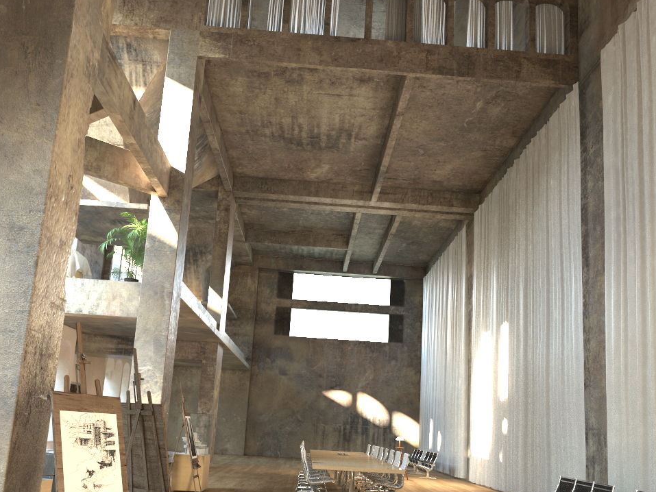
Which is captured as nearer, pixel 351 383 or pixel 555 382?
pixel 555 382

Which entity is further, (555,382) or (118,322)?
(118,322)

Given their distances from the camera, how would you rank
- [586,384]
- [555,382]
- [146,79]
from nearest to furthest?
1. [586,384]
2. [555,382]
3. [146,79]

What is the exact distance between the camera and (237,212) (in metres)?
22.4

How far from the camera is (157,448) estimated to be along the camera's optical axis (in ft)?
20.3

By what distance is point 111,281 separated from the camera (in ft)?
39.3

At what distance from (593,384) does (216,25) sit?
34.8ft

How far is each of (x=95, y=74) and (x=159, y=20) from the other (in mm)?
8205

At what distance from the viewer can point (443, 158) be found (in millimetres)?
18045

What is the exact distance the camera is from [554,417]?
39.2 ft

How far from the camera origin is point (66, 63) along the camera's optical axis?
5.13 m

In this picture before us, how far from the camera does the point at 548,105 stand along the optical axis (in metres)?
14.9

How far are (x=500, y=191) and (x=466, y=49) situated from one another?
17.2ft

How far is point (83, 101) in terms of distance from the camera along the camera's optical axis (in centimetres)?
550

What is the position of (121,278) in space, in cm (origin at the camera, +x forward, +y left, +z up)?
(2313, 789, -126)

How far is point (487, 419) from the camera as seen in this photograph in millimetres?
16555

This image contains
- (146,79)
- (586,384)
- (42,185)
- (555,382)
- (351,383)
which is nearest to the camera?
(42,185)

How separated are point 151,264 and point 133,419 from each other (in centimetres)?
568

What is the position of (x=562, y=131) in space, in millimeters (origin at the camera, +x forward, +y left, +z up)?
(13413, -5068, 2452)

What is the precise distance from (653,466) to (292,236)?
18.4 meters

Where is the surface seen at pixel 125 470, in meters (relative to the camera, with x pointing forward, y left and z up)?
(4.68, 1.63, -1.80)

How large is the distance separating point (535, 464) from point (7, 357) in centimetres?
1145

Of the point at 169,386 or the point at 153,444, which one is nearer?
the point at 153,444
